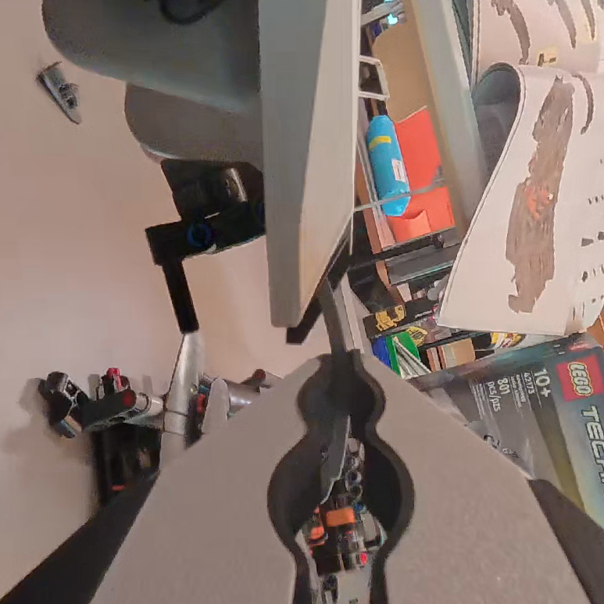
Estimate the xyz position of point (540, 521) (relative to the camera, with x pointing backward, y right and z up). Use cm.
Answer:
(-8.1, 3.3, -3.1)

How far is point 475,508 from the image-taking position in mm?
84

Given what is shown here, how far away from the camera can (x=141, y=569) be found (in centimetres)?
7.6

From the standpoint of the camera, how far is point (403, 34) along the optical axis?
2.369 metres

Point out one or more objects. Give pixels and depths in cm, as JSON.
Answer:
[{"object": "instruction booklet", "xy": [543, 189], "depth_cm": 58.1}, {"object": "thin panel", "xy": [327, 315], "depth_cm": 14.0}, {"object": "car", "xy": [120, 400], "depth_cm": 21.0}]

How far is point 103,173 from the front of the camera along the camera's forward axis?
29.4 cm

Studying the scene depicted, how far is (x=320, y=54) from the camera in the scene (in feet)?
0.383

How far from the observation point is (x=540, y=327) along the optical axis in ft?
2.015

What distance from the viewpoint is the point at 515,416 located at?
2.055 feet

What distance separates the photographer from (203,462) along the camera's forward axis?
9.6 cm
